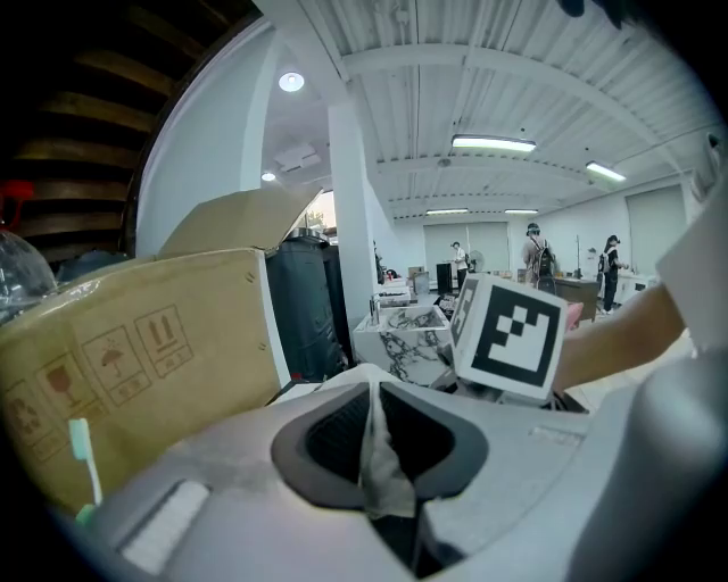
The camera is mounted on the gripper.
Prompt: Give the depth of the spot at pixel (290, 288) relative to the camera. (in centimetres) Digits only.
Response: 76.5

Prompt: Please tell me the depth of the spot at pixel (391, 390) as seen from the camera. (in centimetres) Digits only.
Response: 9.5

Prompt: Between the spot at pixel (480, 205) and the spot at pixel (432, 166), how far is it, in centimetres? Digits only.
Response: 216.1

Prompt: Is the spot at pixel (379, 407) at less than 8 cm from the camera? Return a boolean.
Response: false

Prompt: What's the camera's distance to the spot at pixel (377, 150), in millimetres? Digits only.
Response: 2053

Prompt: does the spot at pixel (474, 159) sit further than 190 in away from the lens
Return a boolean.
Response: false

